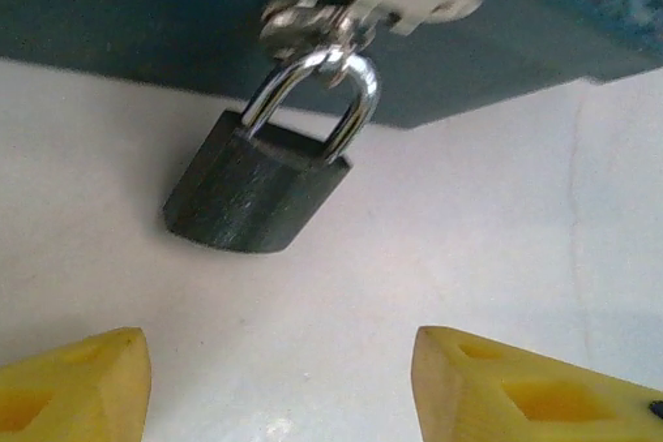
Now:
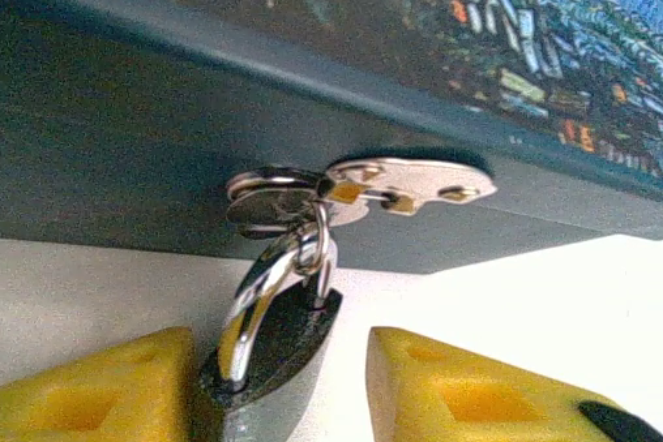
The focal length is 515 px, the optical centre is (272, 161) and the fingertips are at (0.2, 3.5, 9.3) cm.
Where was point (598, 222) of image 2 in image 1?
[558, 55]
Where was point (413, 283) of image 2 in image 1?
[398, 136]
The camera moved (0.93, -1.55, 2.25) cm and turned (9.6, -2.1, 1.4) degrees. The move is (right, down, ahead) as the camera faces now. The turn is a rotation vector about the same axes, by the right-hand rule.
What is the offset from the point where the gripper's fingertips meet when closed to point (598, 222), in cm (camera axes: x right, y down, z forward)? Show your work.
Match in image 1: (558, 55)
Lens distortion: small
Corrected for the turn = (558, 55) rotated by (-9.6, 2.1, -1.4) degrees = (575, 134)
Shift in y = 134 - 222 = -88 px
Pixels from centre = 134 - 161 = -27 px
Depth = (focal length * move down - pixels from centre * move ahead) / shift = (515 * (-1.55) - (-27) * 2.25) / (-88) = (-798.25 - (-60.75)) / (-88) = -737.5 / (-88) = 8.4 cm
Right of the camera = (x - centre x) * depth / focal length = (598 - 272) * 8.4 / 515 = 5.3 cm
Down from the camera = (y - centre y) * depth / focal length = (222 - 161) * 8.4 / 515 = 1.0 cm
Offset = (right, down, depth) - fingertips = (5.3, 1.0, 8.4) - (0.2, 3.5, 9.3) = (5.1, -2.5, -0.9) cm
Between the fingers? no
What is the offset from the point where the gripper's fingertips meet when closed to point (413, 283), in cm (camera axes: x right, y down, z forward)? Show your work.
Match in image 1: (398, 136)
Lens distortion: small
Corrected for the turn = (398, 136) rotated by (-9.6, 2.1, -1.4) degrees = (419, 219)
Shift in y = 219 - 283 = -64 px
Pixels from centre = 219 - 161 = 58 px
Depth = (focal length * move down - pixels from centre * move ahead) / shift = (515 * (-1.55) - 58 * 2.25) / (-64) = (-798.25 - 130.5) / (-64) = -928.75 / (-64) = 14.5 cm
Right of the camera = (x - centre x) * depth / focal length = (413 - 272) * 14.5 / 515 = 4.0 cm
Down from the camera = (y - centre y) * depth / focal length = (283 - 161) * 14.5 / 515 = 3.4 cm
Offset = (right, down, depth) - fingertips = (4.0, 3.4, 14.5) - (0.2, 3.5, 9.3) = (3.8, -0.1, 5.2) cm
Between the fingers? no
